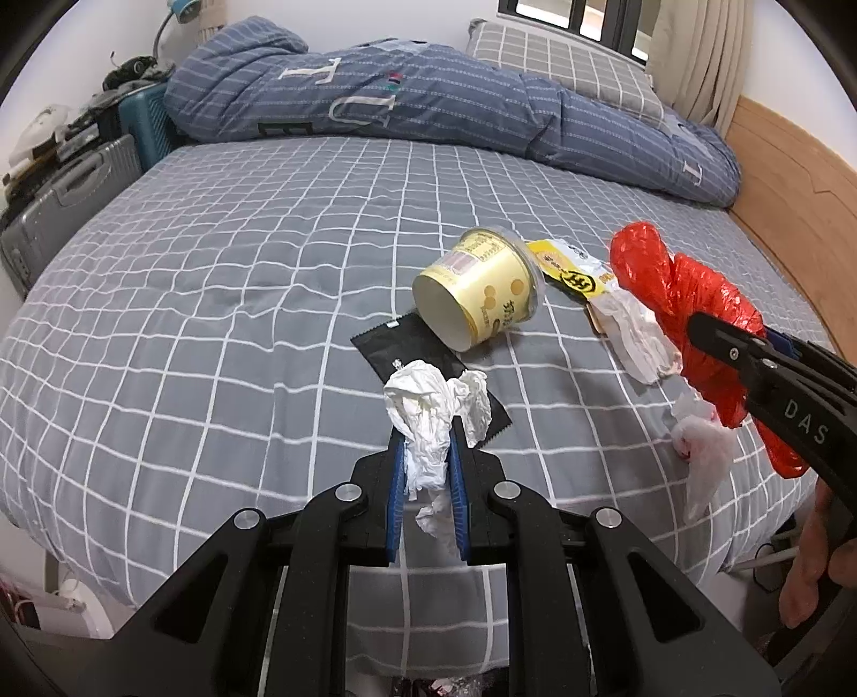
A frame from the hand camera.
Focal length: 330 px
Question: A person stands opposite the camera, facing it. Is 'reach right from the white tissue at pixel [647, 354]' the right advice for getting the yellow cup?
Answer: yes

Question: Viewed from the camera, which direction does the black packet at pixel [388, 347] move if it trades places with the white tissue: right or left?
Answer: right

